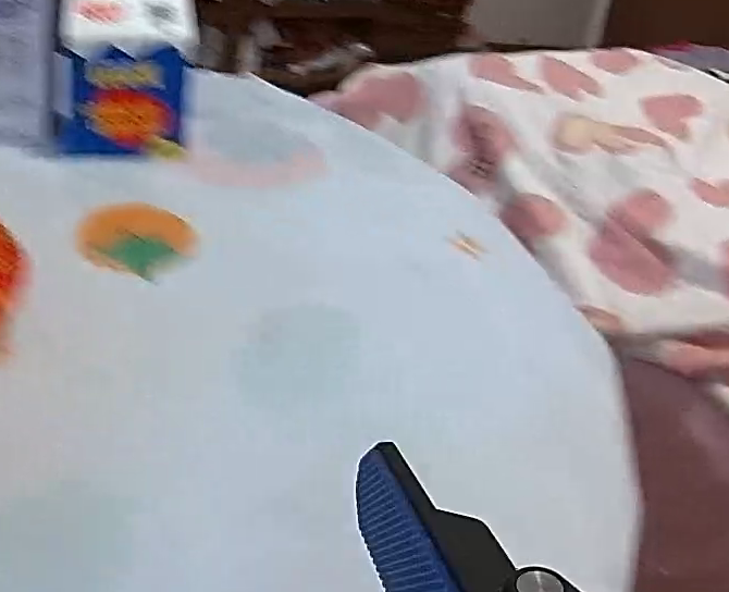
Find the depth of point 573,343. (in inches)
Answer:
12.1 inches
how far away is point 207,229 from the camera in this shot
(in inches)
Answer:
12.4 inches
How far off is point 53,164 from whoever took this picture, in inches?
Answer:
13.4 inches
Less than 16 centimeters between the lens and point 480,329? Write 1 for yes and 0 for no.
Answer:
0
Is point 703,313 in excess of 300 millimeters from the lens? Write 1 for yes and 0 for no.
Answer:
1
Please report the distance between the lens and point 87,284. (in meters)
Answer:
0.265 meters
